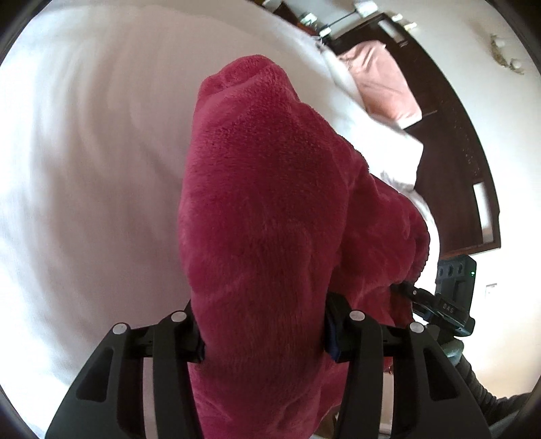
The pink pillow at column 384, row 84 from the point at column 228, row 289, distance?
143.4 centimetres
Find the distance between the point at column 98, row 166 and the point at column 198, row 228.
16.3 centimetres
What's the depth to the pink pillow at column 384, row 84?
92.2 centimetres
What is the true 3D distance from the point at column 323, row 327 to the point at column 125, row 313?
17.2 centimetres
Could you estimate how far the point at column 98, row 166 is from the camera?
14.8 centimetres
